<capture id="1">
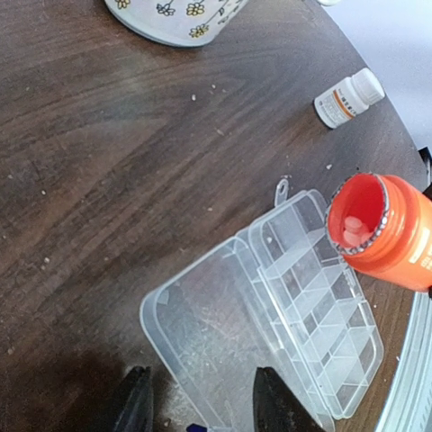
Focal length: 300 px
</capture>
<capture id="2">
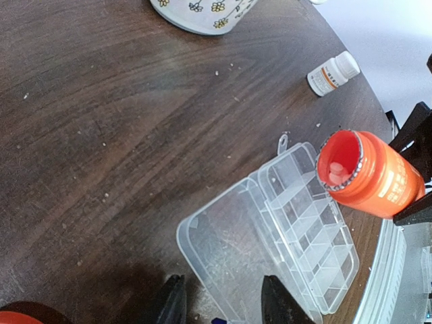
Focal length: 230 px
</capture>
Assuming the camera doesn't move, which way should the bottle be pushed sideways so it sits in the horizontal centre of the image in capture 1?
left

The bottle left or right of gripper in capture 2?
right

